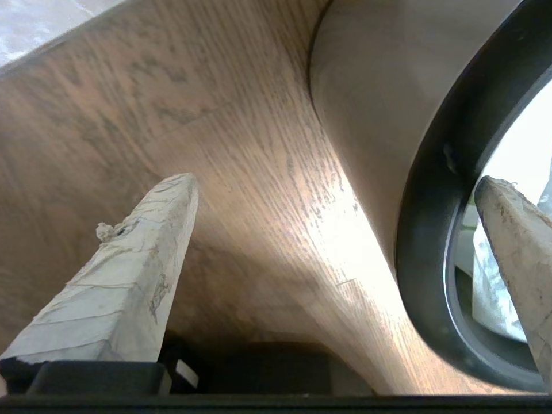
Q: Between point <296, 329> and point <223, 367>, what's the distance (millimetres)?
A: Approx. 133 millimetres
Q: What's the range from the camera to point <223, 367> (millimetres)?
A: Approx. 613 millimetres
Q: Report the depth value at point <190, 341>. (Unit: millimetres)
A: Approx. 621 millimetres
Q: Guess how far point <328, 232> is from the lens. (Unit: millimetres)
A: Approx. 520 millimetres
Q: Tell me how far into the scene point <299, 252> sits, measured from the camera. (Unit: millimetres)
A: Approx. 537 millimetres
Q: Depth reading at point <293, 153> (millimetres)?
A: Approx. 467 millimetres
